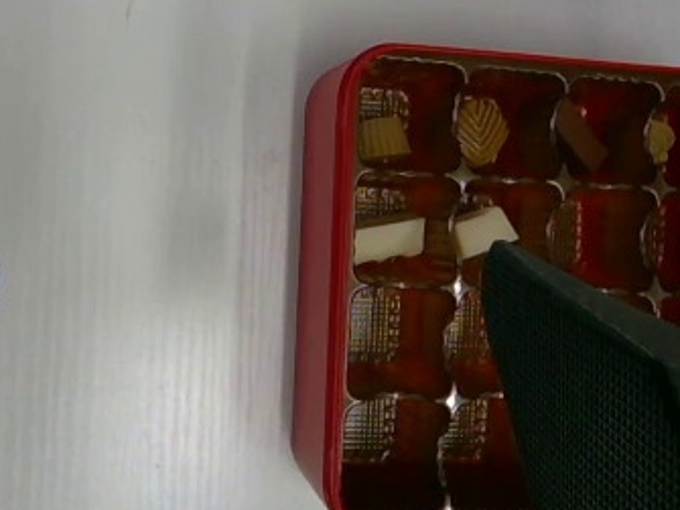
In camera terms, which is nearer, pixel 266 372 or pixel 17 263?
pixel 17 263

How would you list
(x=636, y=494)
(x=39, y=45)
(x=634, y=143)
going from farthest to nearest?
(x=634, y=143), (x=39, y=45), (x=636, y=494)

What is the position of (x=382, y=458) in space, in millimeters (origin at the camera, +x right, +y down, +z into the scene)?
(16, 82, 340)

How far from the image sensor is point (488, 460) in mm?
349

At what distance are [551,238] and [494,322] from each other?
8.63 inches

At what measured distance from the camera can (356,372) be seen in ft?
1.11

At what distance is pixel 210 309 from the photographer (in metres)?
0.33

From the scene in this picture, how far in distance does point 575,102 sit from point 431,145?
0.212ft

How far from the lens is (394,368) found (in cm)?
34.3

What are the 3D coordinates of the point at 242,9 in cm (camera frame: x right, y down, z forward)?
(-4.1, -10.4, 32.6)

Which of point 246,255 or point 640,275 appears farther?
point 640,275

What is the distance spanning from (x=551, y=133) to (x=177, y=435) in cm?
20.2

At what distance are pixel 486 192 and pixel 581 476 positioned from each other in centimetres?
23.9

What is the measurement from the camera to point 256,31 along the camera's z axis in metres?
0.33

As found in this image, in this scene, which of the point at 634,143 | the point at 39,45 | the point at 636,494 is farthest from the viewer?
the point at 634,143

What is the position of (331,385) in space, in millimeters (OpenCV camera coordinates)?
(-4, 47, 299)

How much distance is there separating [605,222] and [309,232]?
135 millimetres

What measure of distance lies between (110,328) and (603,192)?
0.22 metres

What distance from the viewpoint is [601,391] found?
10.7 centimetres

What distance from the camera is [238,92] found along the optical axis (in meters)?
0.33

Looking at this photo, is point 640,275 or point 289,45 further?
point 640,275

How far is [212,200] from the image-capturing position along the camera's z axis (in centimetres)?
32.9

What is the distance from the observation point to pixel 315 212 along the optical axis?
1.040ft
